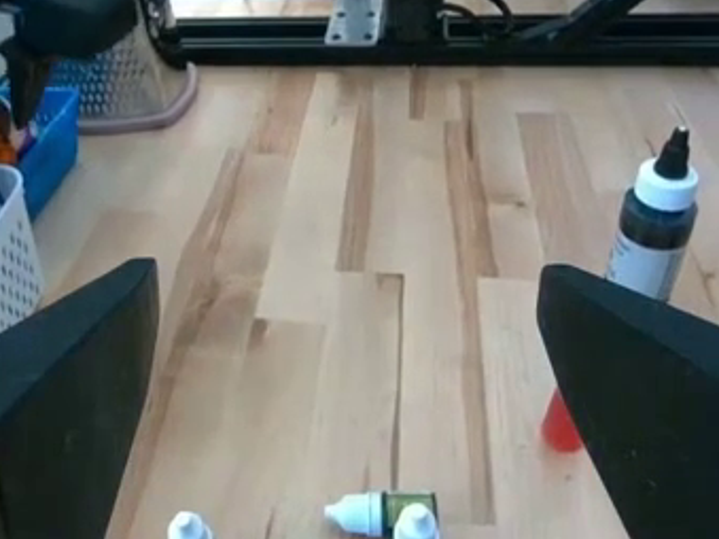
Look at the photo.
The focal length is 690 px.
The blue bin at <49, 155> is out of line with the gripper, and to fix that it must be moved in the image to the right.
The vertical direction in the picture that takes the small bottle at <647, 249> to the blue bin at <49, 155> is up.
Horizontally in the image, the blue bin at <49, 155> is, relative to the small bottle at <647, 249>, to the left.
